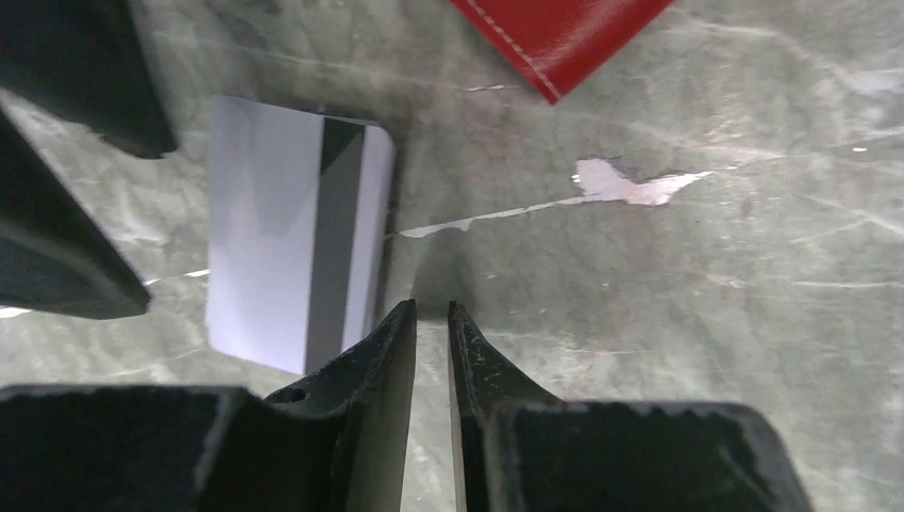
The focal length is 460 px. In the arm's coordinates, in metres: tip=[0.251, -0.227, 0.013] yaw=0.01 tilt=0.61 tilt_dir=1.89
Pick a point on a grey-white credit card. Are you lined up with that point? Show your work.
Grey-white credit card: pixel (300, 164)
Going straight down, the gripper lands at: (435, 306)
Offset right in the picture ≈ -0.036 m
Offset up in the picture ≈ 0.047 m
Picture right, in the arm's axes = (cos(yaw), sin(yaw)) = (cos(0.01), sin(0.01)) = (1.000, 0.010)
Picture up, in the arm's axes = (-sin(yaw), cos(yaw)) = (-0.010, 1.000)
Move = offset right × picture right + offset up × picture up = -0.036 × (1.000, 0.010) + 0.047 × (-0.010, 1.000) = (-0.036, 0.047) m
New position = tip + move = (0.251, -0.227) + (-0.036, 0.047) = (0.215, -0.180) m
Distance to move = √((-0.036)² + 0.047²) = 0.059 m
Lined up (within 0.02 m)? 0.059 ≥ 0.02, so no
